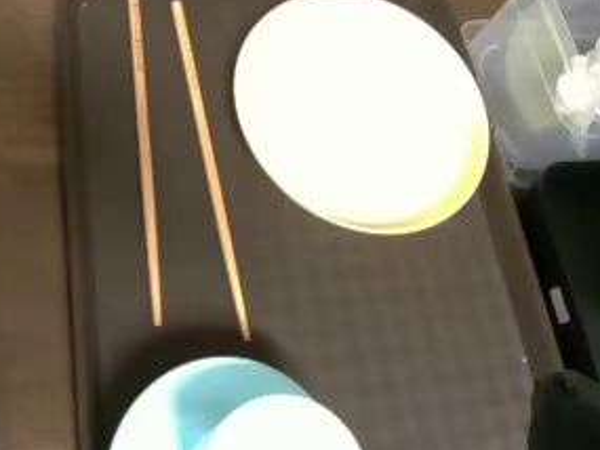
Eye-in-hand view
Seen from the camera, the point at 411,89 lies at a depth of 20.0in.
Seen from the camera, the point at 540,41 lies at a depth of 18.1in.
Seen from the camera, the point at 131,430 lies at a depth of 13.1in.
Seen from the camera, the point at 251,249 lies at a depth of 16.9in.
